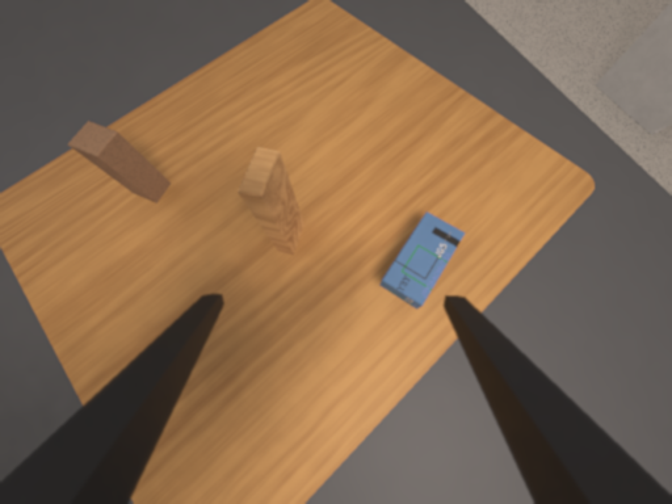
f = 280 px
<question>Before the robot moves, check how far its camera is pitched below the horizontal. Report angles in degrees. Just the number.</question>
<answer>70</answer>
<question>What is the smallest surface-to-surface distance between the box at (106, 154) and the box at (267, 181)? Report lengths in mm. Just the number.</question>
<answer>122</answer>
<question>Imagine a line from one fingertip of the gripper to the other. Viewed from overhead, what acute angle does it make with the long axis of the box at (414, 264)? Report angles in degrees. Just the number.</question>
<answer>56</answer>
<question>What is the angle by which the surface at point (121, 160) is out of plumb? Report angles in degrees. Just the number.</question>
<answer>0</answer>
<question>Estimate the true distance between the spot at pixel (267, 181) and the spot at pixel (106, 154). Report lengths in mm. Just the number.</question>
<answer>142</answer>
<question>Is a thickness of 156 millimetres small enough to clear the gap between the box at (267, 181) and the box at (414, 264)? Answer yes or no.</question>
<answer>No.</answer>
